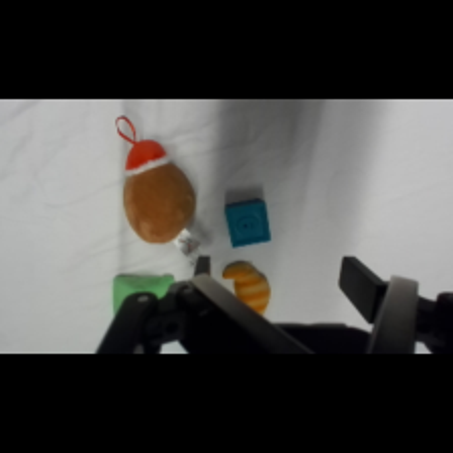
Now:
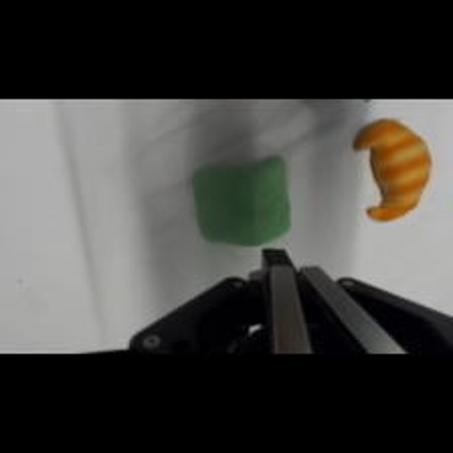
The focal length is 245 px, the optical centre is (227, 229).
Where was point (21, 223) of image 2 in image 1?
out of view
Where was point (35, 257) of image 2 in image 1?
[4, 314]
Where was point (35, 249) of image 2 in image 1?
[5, 309]
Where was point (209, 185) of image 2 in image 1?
[119, 289]
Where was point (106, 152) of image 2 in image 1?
[59, 257]
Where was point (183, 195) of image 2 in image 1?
[106, 289]
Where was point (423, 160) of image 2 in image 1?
[262, 294]
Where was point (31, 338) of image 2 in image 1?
out of view
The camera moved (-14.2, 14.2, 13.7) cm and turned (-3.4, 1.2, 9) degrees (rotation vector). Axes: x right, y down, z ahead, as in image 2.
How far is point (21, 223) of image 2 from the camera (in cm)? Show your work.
Match in image 1: out of view, so can't triangulate
Estimated depth ≈ 25.8 cm
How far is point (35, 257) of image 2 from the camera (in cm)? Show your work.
Match in image 1: (4, 314)
Lens distortion: small
Corrected for the turn = (4, 314) rotated by (3.4, -1.2, -9) degrees = (15, 333)
Disparity in y = 333 − 257 = 76 px
Pixels from centre = 333 − 229 = 104 px
Depth = (focal length × move down − pixels from centre × move ahead) ÷ disparity = (245 × 14.2 − 104 × 13.7) ÷ 76 = (3479 − 1424.8) ÷ 76 = 2054.2 ÷ 76 = 27.0 cm
